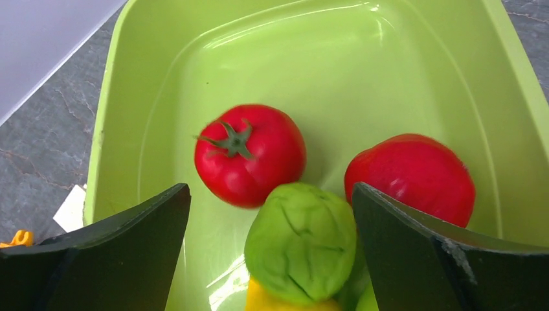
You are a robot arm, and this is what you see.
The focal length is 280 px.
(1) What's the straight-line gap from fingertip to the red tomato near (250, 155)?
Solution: It's 4.3 cm.
